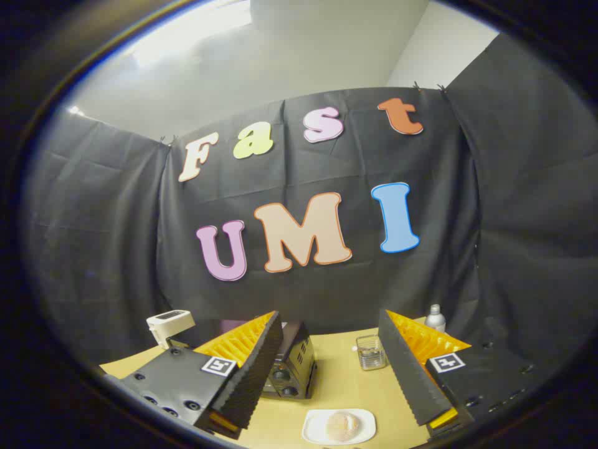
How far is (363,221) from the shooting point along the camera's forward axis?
75.9 centimetres

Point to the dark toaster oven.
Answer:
(294, 368)

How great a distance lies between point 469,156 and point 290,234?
92.5 cm

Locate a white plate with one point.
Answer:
(366,419)

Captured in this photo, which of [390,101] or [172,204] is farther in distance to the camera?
[172,204]

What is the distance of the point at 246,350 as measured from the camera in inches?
3.40

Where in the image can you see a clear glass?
(372, 352)

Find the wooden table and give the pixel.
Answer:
(335, 386)

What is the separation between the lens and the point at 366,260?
74.6cm

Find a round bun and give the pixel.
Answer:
(342,424)

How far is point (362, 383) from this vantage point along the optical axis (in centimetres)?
35.9

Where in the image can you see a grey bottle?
[435,318]

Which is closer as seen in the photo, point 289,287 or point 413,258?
point 413,258

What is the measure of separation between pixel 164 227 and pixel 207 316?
0.623 metres

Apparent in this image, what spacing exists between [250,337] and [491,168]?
0.991 meters

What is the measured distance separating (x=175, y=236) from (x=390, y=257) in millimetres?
1093

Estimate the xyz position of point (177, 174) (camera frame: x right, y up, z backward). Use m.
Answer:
(-0.772, 0.354, -1.081)

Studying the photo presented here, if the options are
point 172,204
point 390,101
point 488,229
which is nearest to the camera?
point 488,229

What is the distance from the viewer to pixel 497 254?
526 mm

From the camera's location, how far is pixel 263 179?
89.4 centimetres

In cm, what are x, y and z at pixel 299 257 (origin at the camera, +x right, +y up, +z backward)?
(0.2, -15.1, -80.3)

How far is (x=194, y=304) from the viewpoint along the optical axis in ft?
3.038

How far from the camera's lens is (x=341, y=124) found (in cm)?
84.0
